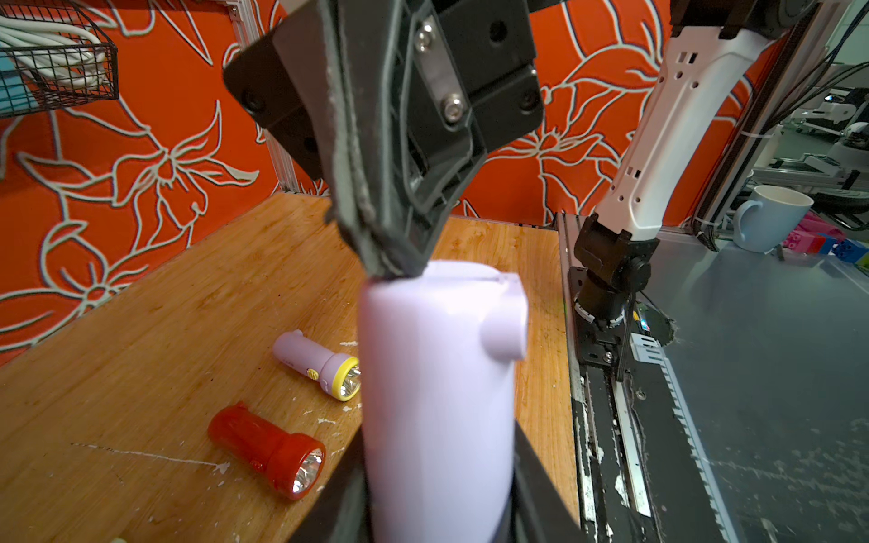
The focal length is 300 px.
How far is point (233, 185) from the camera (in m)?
0.706
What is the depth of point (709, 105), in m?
0.294
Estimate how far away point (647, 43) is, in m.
0.534
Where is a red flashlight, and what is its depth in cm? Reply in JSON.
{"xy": [282, 455], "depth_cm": 27.9}
